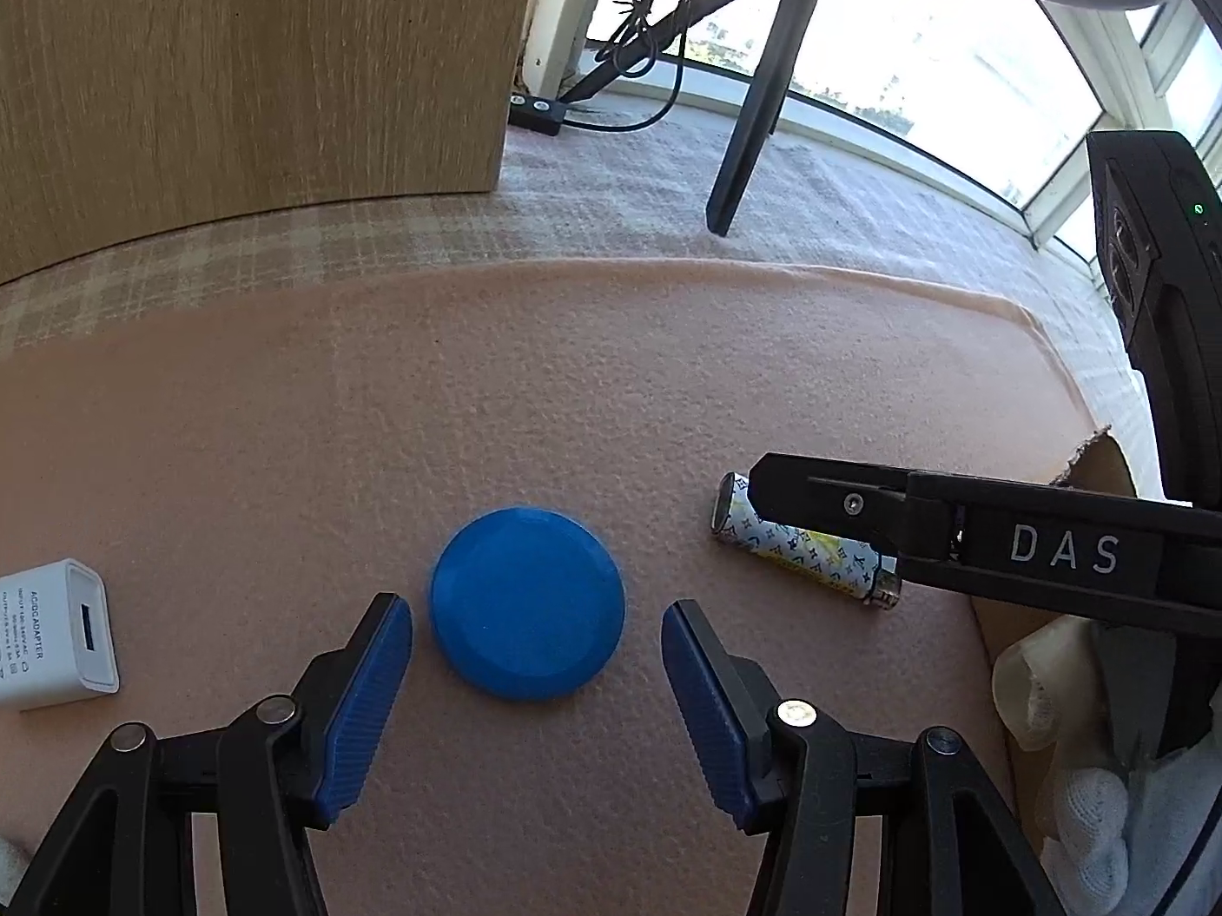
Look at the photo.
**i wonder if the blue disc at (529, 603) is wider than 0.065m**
No

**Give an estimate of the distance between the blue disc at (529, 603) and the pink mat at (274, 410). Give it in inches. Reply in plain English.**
Between the blue disc at (529, 603) and the pink mat at (274, 410), the distance is 3.8in.

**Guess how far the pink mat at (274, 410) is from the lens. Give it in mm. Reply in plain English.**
Seen from the camera, the pink mat at (274, 410) lies at a depth of 150mm.

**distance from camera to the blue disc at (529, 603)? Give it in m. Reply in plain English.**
The distance from the camera to the blue disc at (529, 603) is 0.128m.

